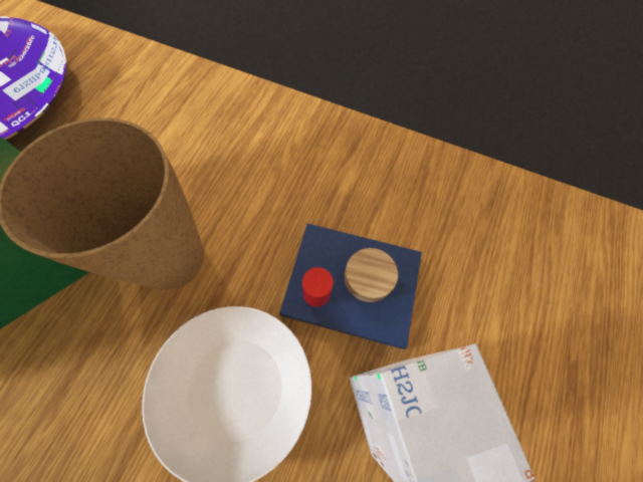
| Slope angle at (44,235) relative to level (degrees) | 84 degrees |
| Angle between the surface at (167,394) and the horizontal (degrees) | 40 degrees |
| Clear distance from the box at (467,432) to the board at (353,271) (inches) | 0.3 inches |
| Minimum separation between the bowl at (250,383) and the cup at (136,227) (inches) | 1.3 inches |
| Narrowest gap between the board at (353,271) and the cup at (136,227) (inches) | 3.0 inches |
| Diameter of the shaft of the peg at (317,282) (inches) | 0.9 inches |
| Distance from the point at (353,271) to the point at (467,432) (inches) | 5.7 inches |
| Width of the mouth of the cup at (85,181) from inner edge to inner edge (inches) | 3.3 inches |
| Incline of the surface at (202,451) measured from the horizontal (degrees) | 34 degrees |
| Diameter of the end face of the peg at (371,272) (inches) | 1.6 inches |
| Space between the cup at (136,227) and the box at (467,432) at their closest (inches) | 5.3 inches |
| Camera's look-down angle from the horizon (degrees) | 67 degrees |
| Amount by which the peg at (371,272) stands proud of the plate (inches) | 0.6 inches |
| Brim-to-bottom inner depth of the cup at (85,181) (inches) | 4.5 inches |
